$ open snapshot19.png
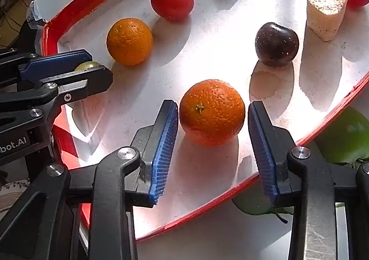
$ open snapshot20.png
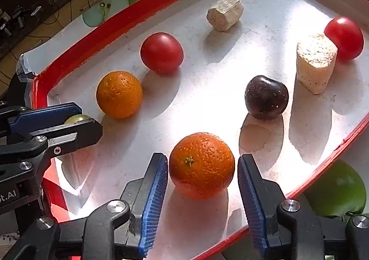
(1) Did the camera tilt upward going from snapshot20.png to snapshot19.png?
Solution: no
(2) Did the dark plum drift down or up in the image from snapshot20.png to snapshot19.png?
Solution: up
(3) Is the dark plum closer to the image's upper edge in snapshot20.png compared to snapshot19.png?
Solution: no
